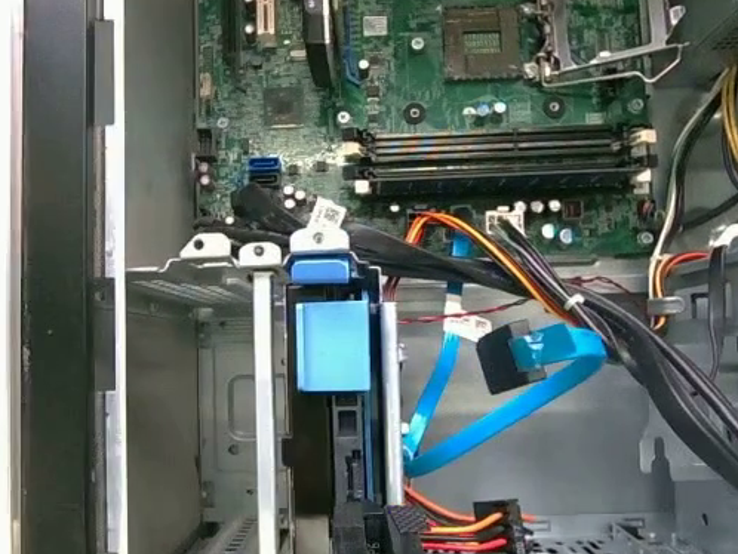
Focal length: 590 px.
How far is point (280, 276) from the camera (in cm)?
18.0
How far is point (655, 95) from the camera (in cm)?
32.3
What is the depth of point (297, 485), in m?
0.175
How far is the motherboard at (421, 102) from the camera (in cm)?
31.9
